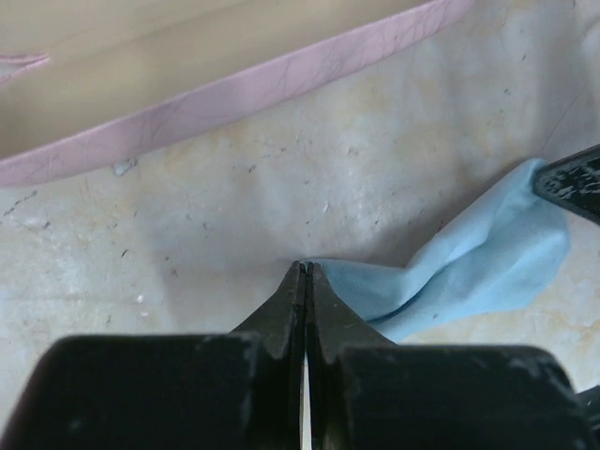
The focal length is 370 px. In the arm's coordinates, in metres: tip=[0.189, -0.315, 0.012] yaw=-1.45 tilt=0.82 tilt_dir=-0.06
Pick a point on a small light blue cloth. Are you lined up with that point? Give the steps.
Small light blue cloth: at (501, 252)
Going straight down, the gripper lands at: (305, 270)
Gap right in the image: about 0.087 m
Gap up in the image: about 0.006 m
Image right, in the arm's axes = (cos(yaw), sin(yaw)) = (cos(-1.45), sin(-1.45)) = (0.121, -0.993)
Image up, in the arm's axes = (-sin(yaw), cos(yaw)) = (0.993, 0.121)
Move = gap right * image right + gap up * image up = 0.087 * (0.121, -0.993) + 0.006 * (0.993, 0.121) = (0.016, -0.086) m
New position = tip + move = (0.189, -0.315) + (0.016, -0.086) = (0.205, -0.401) m
Distance to move = sqrt(0.016^2 + (-0.086)^2) = 0.087 m
Lined up (within 0.02 m)? 0.087 >= 0.02, so no
